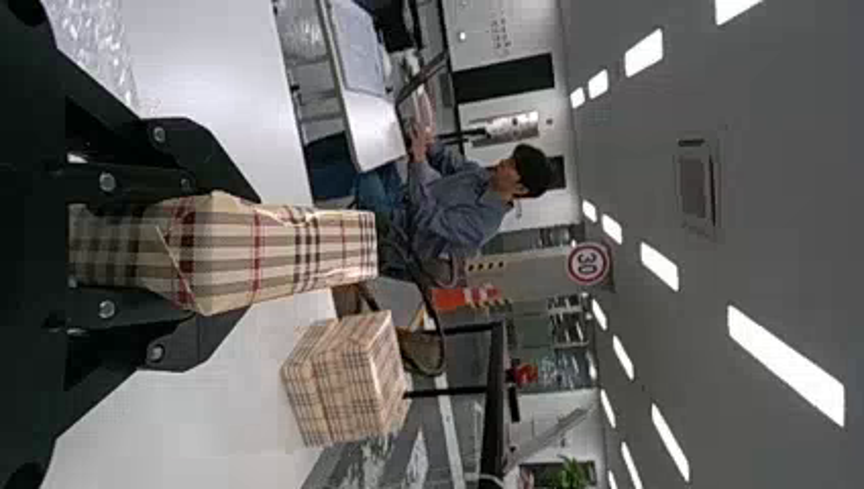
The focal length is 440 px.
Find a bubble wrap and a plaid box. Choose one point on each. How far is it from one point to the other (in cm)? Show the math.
Bubble wrap: pixel (106, 49), depth ≈ 27.1 cm
Plaid box: pixel (343, 375), depth ≈ 44.8 cm
Gap across the image ≈ 27.7 cm
Depth gap = 44.8 − 27.1 = 17.7 cm
Straight-line distance = √(gap across the image² + depth gap²) = √(27.7² + 17.7²) = 32.9 cm
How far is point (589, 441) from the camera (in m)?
8.36
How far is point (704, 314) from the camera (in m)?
3.89
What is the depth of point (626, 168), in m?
5.46
